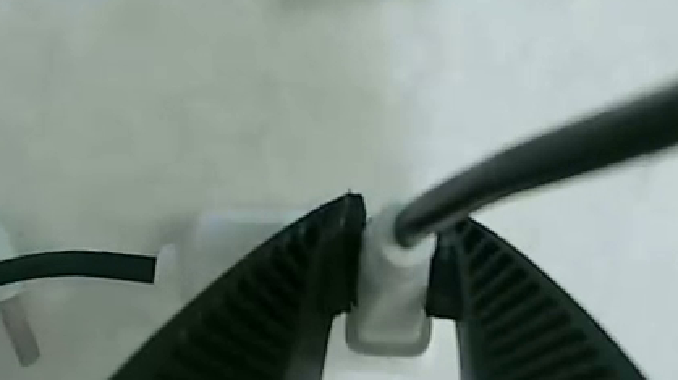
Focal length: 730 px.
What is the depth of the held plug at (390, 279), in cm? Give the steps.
True size: about 1.2 cm
Edge pixels: (357, 278), (427, 282)
Size in pixels = sqrt((427 - 357)^2 + (282 - 278)^2) = 70 px
Depth = focal length * true size / size in pixels = 730 * 1.2 / 70 = 12.5 cm
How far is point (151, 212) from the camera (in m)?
0.156
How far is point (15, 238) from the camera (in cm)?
15.5
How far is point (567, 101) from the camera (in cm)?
15.2
